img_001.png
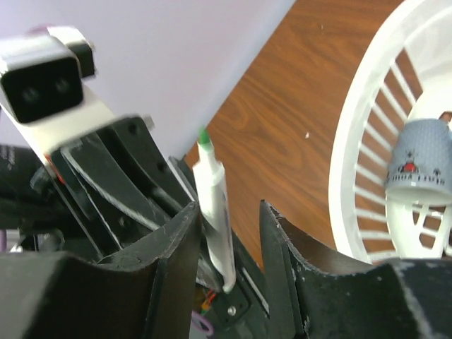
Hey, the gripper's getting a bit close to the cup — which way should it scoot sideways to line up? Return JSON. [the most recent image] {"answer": "right"}
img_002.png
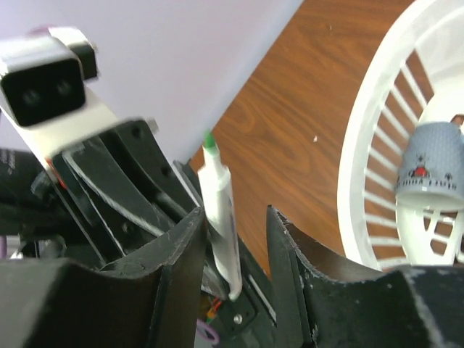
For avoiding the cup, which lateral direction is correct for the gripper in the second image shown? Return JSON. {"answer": "left"}
